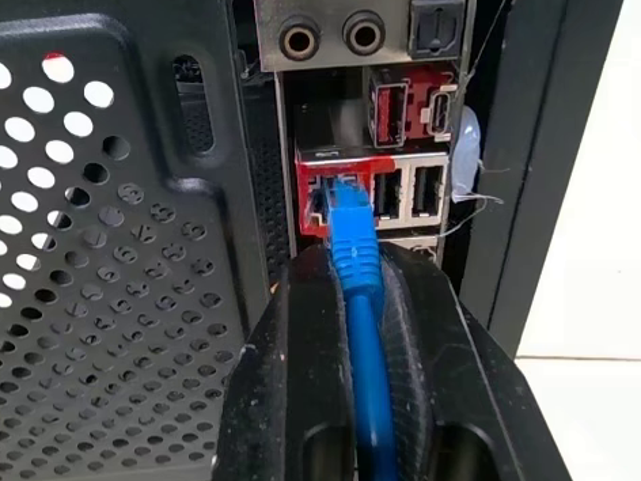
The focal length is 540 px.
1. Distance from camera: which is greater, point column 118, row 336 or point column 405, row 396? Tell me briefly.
Point column 118, row 336 lies farther out.
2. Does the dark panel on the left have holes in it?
Yes, it is covered in rows of round holes.
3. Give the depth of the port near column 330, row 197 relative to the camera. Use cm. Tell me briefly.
Roughly 11.3 cm.
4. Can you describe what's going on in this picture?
A black gripper is holding a blue network cable up to a port on the back of a black computer case. Other connectors, including USB ports and round audio jacks, sit nearby on the metal panel. To the left is a dark panel full of ventilation holes, and a plain white surface shows on the right.
